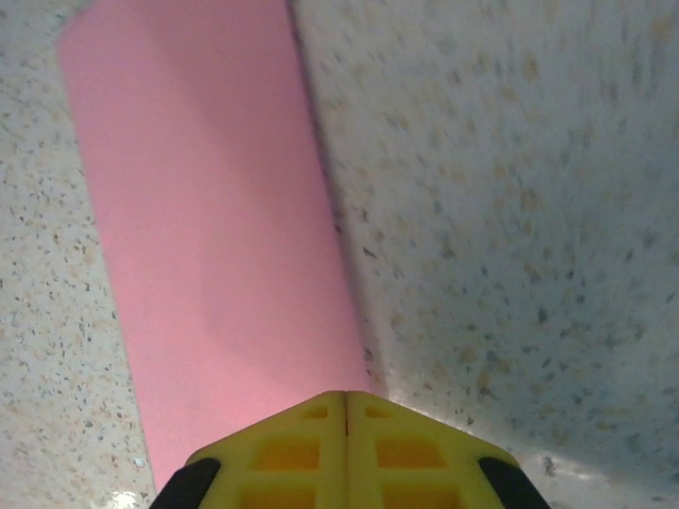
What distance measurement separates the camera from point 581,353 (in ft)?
0.311

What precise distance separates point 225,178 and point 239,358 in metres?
0.058

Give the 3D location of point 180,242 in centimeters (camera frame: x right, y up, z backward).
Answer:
(-5.4, 0.6, -14.0)

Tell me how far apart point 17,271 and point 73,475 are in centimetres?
9.3

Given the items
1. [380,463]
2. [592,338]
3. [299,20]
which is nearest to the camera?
[380,463]

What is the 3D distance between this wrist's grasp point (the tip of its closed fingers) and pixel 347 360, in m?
0.027

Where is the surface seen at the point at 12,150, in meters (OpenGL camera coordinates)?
(-0.138, 0.046, -0.173)

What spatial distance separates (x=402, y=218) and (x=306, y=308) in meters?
0.039

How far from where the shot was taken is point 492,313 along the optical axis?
0.102m

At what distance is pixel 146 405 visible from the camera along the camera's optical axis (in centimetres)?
15.7

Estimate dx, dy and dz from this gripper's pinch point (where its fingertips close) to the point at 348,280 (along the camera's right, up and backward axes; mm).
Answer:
(1, 29, -24)

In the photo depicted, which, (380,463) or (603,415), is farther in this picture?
(603,415)

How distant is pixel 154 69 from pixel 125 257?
0.218ft

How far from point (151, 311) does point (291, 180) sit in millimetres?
75

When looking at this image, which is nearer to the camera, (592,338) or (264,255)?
(592,338)

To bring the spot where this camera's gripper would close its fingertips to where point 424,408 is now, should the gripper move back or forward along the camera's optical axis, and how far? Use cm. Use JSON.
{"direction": "forward", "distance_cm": 1.9}

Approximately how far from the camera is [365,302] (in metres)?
0.115

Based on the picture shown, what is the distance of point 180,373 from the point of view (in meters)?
0.147

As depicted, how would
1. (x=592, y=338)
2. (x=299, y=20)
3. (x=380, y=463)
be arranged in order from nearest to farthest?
(x=380, y=463) → (x=592, y=338) → (x=299, y=20)

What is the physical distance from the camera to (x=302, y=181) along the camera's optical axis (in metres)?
0.119

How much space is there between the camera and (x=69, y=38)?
15.1 cm

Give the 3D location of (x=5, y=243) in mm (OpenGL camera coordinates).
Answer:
(-149, 7, -182)

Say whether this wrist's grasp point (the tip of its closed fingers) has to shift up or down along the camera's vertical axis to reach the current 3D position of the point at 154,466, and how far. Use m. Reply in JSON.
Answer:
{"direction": "down", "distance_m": 0.045}

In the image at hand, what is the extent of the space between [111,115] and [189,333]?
0.083 metres

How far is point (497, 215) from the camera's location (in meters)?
0.099

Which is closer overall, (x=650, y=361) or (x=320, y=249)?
(x=650, y=361)

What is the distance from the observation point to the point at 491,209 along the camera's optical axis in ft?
0.326
